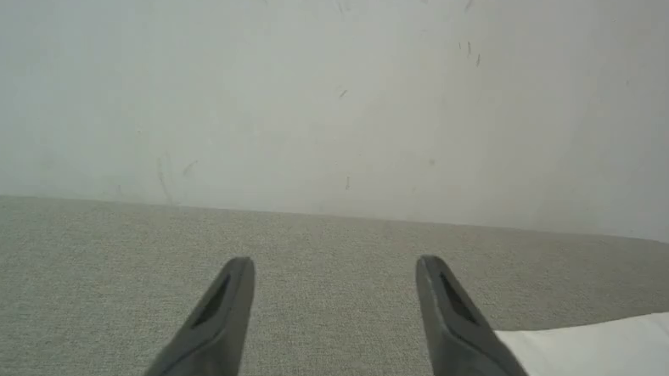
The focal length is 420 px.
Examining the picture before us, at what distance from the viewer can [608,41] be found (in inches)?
23.38

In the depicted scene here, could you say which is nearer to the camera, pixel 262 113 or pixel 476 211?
pixel 262 113

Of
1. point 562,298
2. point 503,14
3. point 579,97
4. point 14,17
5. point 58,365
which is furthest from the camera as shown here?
point 579,97

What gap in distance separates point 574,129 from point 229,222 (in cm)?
54.3

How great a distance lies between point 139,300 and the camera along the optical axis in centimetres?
30.3

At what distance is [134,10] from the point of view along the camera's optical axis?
494 millimetres

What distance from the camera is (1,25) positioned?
0.48 m

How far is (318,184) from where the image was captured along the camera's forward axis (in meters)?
0.62

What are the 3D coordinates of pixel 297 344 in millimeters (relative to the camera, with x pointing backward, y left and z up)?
(-280, 25, -105)

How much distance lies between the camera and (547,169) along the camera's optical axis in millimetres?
673

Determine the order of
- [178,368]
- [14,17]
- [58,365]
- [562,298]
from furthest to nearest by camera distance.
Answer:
[14,17] → [562,298] → [58,365] → [178,368]

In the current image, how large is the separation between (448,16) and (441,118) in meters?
0.14

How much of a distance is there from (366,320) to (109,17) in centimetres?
44.6

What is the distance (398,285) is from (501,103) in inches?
14.74

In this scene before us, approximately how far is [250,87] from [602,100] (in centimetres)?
52.7

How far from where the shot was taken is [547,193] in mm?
696

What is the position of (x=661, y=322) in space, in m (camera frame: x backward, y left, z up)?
(-0.359, -0.296, -0.121)

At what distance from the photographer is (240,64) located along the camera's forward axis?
0.54 meters

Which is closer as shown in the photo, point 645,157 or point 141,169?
point 141,169

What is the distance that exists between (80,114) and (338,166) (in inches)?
13.25

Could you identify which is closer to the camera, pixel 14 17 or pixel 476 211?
pixel 14 17

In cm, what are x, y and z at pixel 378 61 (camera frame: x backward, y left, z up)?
(-55.8, -5.7, 16.6)

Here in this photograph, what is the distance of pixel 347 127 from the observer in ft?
1.94
